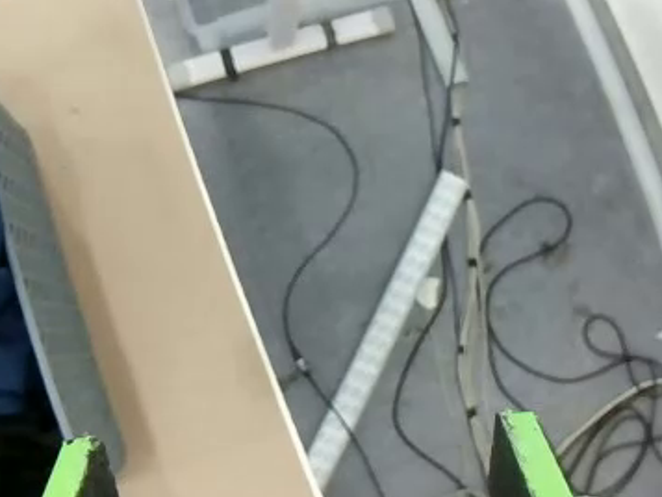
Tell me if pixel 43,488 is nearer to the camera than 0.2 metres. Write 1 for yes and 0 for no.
0
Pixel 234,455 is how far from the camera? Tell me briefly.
The z-distance from the camera to pixel 234,455 is 0.46 metres.
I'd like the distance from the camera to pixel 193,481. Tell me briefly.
Pixel 193,481 appears at a camera distance of 0.46 metres.
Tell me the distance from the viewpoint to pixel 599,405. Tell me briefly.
Measured from the camera, pixel 599,405 is 1.37 metres away.
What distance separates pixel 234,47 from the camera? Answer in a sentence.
From the viewpoint of this photo, pixel 234,47 is 1.38 metres away.
